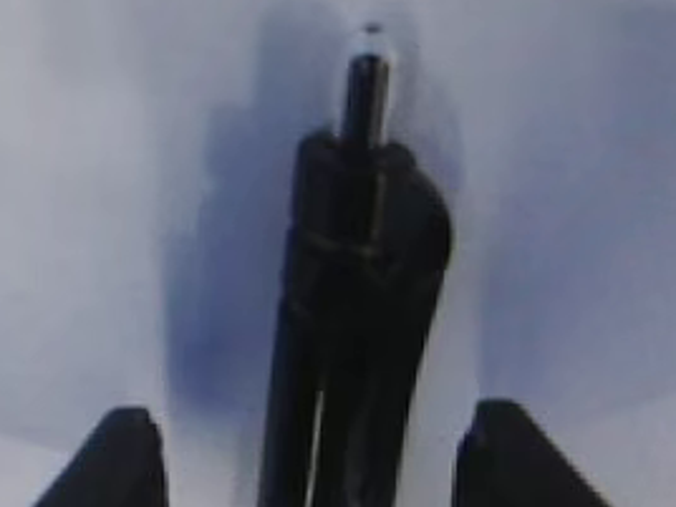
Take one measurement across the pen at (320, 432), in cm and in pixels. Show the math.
Real span ≈ 1.4 cm
Opposite edges: (265, 426), (401, 442)
Apparent span = √((401 − 265)² + (442 − 426)²) = 137 px
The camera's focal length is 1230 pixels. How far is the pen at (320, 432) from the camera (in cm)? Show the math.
Depth = focal length × real span ÷ apparent span = 1230 × 1.4 ÷ 137 = 12.6 cm
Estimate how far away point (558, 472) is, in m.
0.100
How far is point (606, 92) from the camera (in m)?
0.120
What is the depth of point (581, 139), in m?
0.122
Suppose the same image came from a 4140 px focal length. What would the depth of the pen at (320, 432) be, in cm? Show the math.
Depth = focal length × real span ÷ apparent span = 4140 × 1.4 ÷ 137 = 42.3 cm
